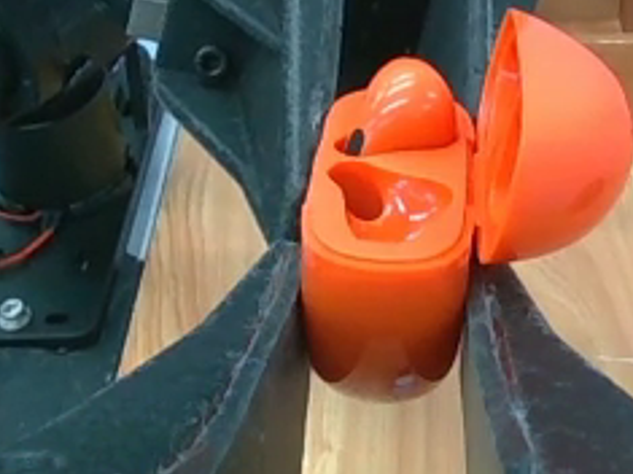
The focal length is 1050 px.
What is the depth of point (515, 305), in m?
0.119
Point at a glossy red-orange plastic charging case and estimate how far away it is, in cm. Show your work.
Location: (416, 187)
Opposite edges: (306, 325), (584, 47)
Apparent span = √((584 - 306)² + (325 - 47)²) = 393 px
True span ≈ 4.6 cm
Depth = focal length × true span / apparent span = 1050 × 4.6 / 393 = 12.3 cm
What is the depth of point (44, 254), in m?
0.479
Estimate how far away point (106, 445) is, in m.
0.078
